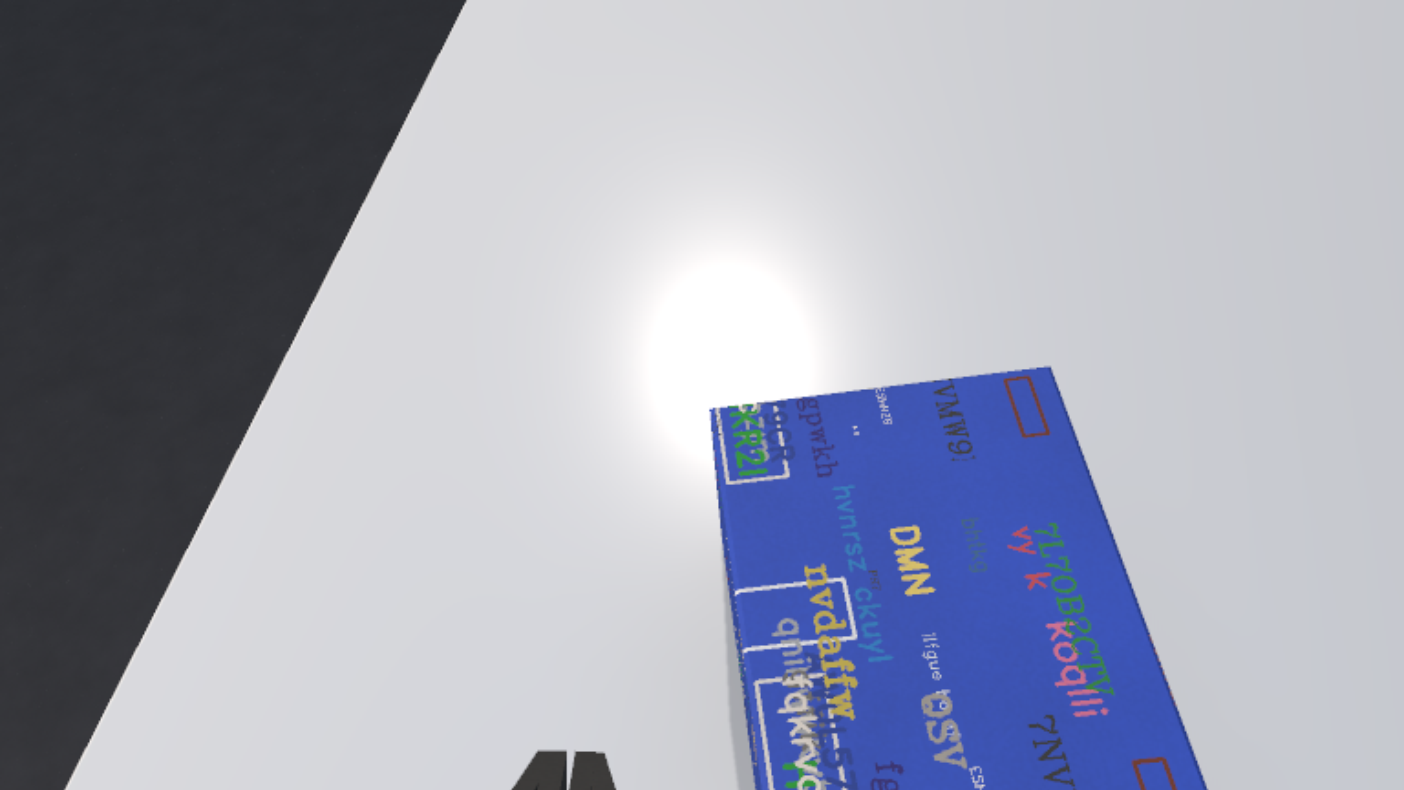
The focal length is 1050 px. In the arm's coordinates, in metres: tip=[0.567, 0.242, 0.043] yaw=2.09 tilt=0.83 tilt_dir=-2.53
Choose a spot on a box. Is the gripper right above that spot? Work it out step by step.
Box: pixel (947, 644)
Where the gripper would land if lowered vertically: below the picture
Error right in the picture ≈ 0.053 m
Error up in the picture ≈ 0.024 m
Picture right, in the arm's axes = (cos(yaw), sin(yaw)) = (cos(2.09), sin(2.09)) = (-0.496, 0.868)
Picture up, in the arm's axes = (-sin(yaw), cos(yaw)) = (-0.868, -0.496)
Move = error right × picture right + error up × picture up = 0.053 × (-0.496, 0.868) + 0.024 × (-0.868, -0.496) = (-0.047, 0.034) m
Goal = tip + move = (0.567, 0.242) + (-0.047, 0.034) = (0.520, 0.276) m
Distance to move = √((-0.047)² + 0.034²) = 0.058 m
Lined up (within 0.02 m)? 0.058 ≥ 0.02, so no
